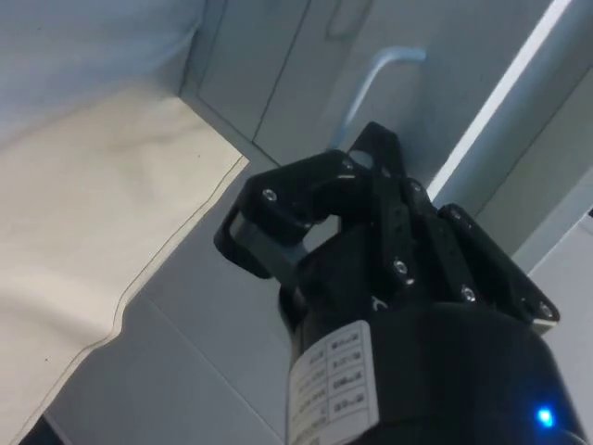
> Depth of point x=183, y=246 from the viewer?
134.3 centimeters
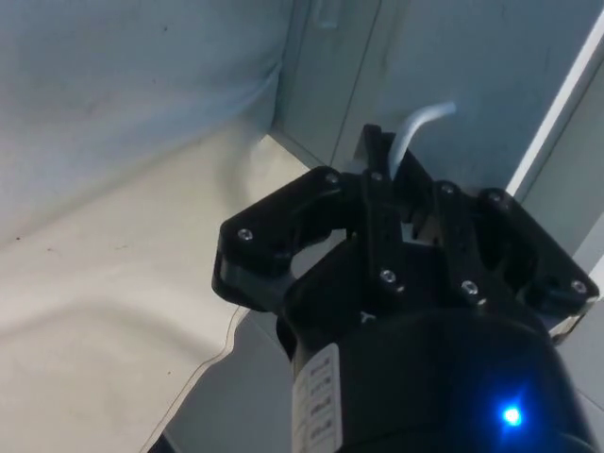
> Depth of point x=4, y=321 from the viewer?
53.1 centimeters
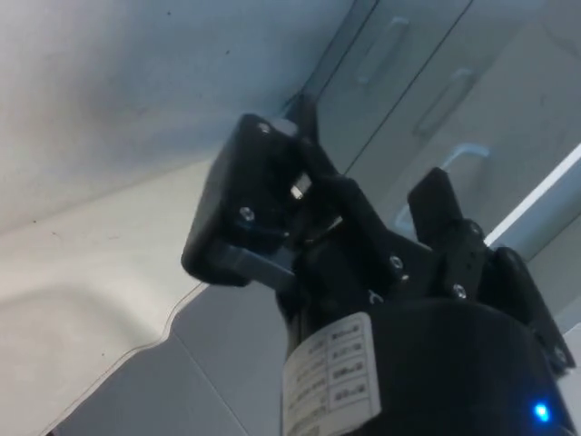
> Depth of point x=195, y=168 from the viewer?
56.3 centimeters
